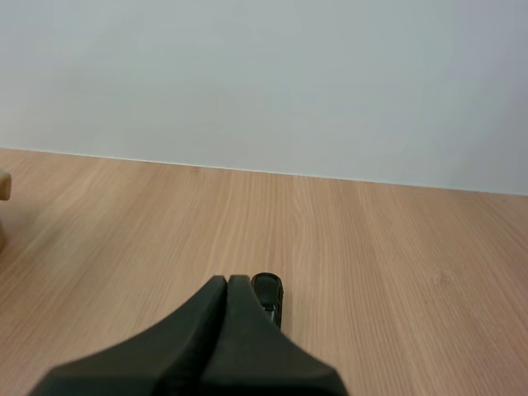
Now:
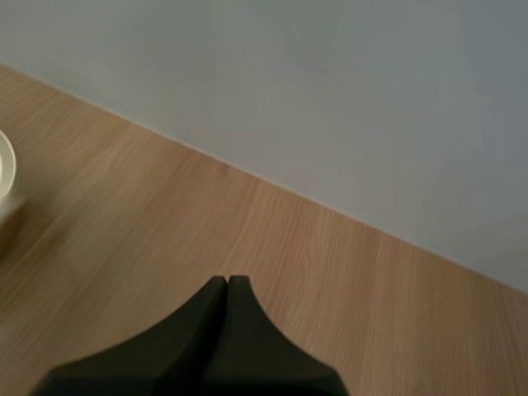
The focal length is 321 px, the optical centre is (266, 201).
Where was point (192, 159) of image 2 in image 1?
[164, 169]
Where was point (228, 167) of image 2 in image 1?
[199, 168]
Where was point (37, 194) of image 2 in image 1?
[18, 220]
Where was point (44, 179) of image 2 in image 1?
[23, 208]
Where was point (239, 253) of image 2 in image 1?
[229, 220]
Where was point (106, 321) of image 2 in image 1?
[108, 297]
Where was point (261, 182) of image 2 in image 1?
[233, 171]
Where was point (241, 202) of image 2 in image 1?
[218, 187]
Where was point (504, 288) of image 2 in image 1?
[481, 194]
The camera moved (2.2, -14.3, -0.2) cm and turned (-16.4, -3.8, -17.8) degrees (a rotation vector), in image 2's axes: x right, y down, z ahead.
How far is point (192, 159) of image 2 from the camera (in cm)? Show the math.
Same point in image 1: (164, 169)
Lens distortion: small
Corrected for the turn = (164, 169) rotated by (16.4, 3.8, 17.8) degrees = (209, 44)
Parallax in y = 44 - 159 = -115 px
Pixels from centre = 44 - 201 = -157 px
Depth = (focal length · move down - pixels from centre · move ahead) / parallax = (321 · (-14.3) - (-157) · (-0.2)) / (-115) = (-4590.3 - 31.4) / (-115) = -4621.7 / (-115) = 40.2 cm
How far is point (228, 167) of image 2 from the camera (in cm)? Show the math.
Same point in image 1: (199, 168)
Lens distortion: small
Corrected for the turn = (199, 168) rotated by (16.4, 3.8, 17.8) degrees = (245, 54)
Parallax in y = 54 - 167 = -113 px
Pixels from centre = 54 - 201 = -147 px
Depth = (focal length · move down - pixels from centre · move ahead) / parallax = (321 · (-14.3) - (-147) · (-0.2)) / (-113) = (-4590.3 - 29.4) / (-113) = -4619.7 / (-113) = 40.9 cm
